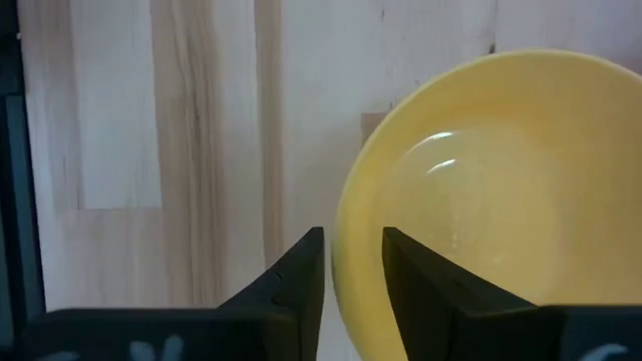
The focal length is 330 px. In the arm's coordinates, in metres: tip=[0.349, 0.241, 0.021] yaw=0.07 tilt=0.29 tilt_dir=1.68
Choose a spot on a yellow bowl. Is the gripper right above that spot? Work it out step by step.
Yellow bowl: at (498, 165)
Spot straight below the gripper: (353, 237)
Gap right in the image ~ 0.062 m
Gap up in the image ~ 0.024 m
Image right, in the arm's axes = (cos(yaw), sin(yaw)) = (cos(0.07), sin(0.07)) = (0.998, 0.070)
Image up, in the arm's axes = (-sin(yaw), cos(yaw)) = (-0.070, 0.998)
Move = gap right * image right + gap up * image up = 0.062 * (0.998, 0.070) + 0.024 * (-0.070, 0.998) = (0.060, 0.028) m
Goal = tip + move = (0.349, 0.241) + (0.060, 0.028) = (0.409, 0.269) m
Distance to move = sqrt(0.060**2 + 0.028**2) = 0.066 m
Lined up (within 0.02 m)? 0.066 >= 0.02, so no
